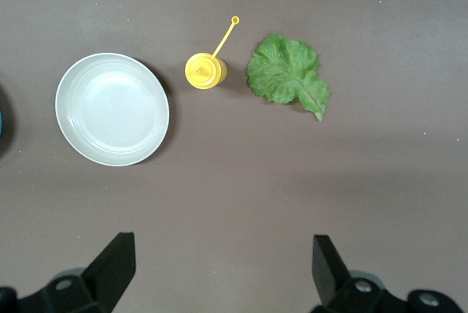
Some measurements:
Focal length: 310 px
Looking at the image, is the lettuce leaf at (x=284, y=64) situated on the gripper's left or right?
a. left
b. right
b

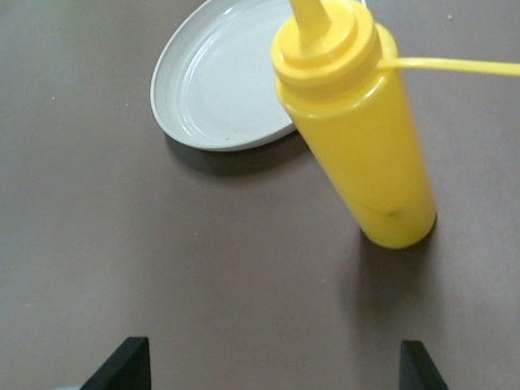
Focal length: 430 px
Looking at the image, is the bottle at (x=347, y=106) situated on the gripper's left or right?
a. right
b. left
a

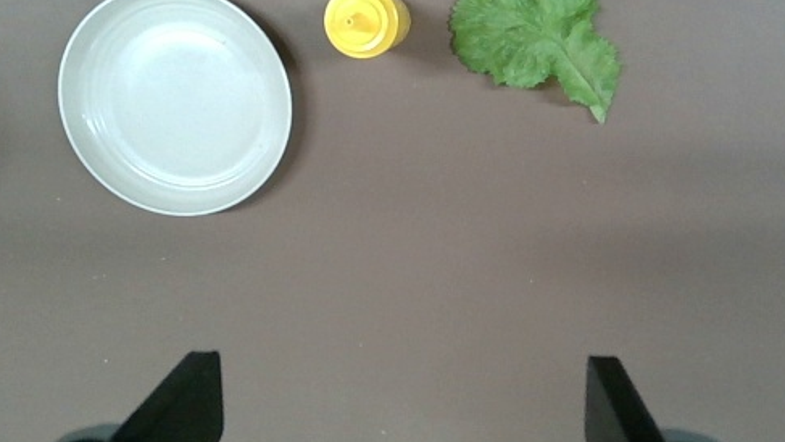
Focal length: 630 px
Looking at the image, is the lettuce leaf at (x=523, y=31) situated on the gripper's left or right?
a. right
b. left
a

